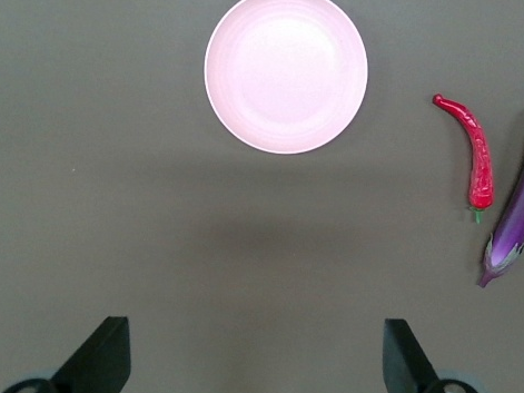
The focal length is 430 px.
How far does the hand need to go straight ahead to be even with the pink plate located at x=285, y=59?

38.6 cm along the approach axis.

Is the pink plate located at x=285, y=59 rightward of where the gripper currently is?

yes

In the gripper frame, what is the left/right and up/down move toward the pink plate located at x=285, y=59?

Go 1.0 cm to the right and 16.0 cm up.

